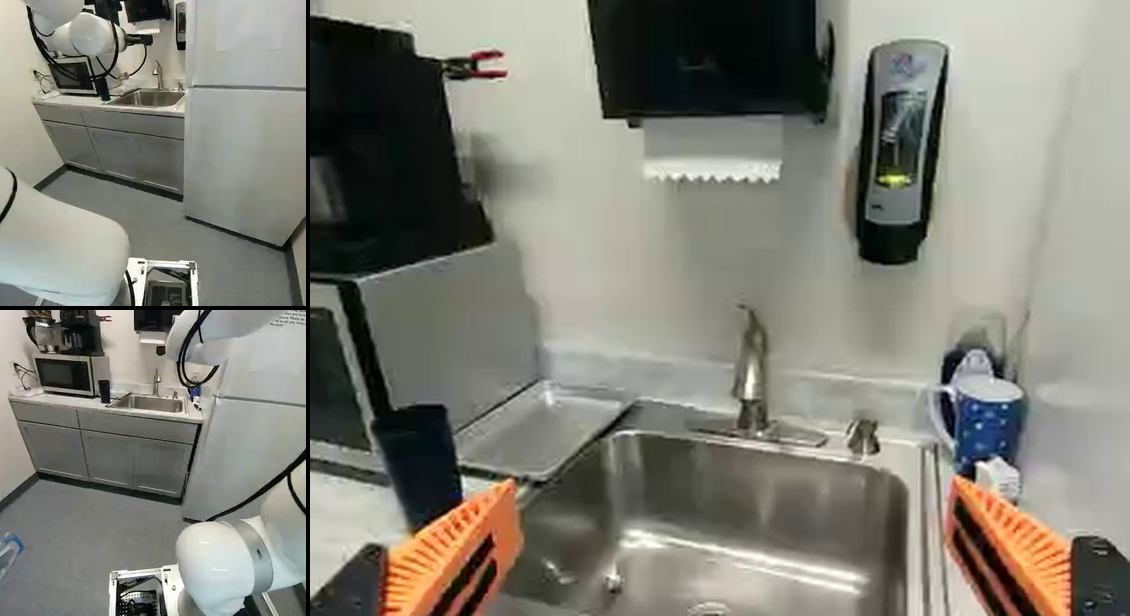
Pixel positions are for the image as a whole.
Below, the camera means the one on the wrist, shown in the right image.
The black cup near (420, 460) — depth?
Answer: ~65 cm
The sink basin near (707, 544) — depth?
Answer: ~96 cm
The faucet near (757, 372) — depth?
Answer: ~90 cm
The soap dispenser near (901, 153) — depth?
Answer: ~73 cm
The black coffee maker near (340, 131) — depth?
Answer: ~74 cm
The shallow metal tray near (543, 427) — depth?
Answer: ~99 cm
